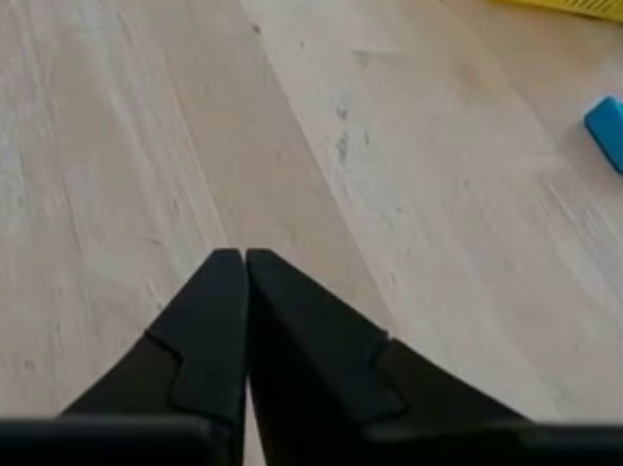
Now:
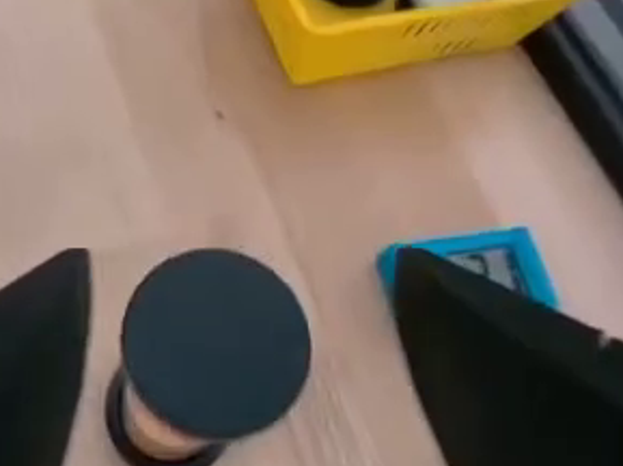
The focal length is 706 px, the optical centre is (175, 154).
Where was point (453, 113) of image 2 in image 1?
[600, 50]
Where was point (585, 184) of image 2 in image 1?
out of view
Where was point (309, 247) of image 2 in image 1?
[531, 97]
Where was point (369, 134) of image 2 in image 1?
[549, 44]
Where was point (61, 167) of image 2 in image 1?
out of view
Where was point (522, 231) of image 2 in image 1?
out of view
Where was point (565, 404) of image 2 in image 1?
on the gripper
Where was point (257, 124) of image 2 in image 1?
[469, 13]
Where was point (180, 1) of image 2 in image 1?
out of view
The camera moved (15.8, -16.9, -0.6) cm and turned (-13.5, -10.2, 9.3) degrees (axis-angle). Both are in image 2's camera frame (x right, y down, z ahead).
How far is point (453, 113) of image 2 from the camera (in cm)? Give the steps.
Match in image 1: (600, 50)
Lens distortion: small
With the camera's turn undone = (600, 50) rotated by (13.5, 10.2, -9.3) degrees = (799, -257)
Shift in y = -257 − 113 = -370 px
Pixels from centre = -257 − 154 = -411 px
Depth = (focal length × move down − pixels from centre × move ahead) / shift = (706 × (-16.9) − (-411) × (-0.6)) / (-370) = (-11931.4 − 246.6) / (-370) = -12178 / (-370) = 32.9 cm
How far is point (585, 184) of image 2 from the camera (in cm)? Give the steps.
Match in image 1: out of view, so can't triangulate
Depth by eye ≈ 31.8 cm
